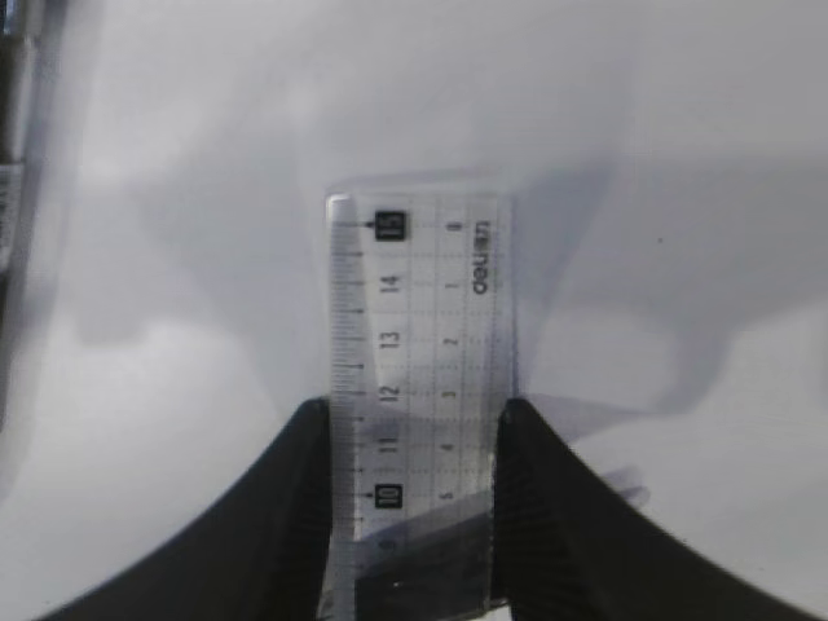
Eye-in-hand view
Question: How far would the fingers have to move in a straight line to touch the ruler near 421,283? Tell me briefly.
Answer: The fingertips are 0.03 m from the ruler near 421,283.

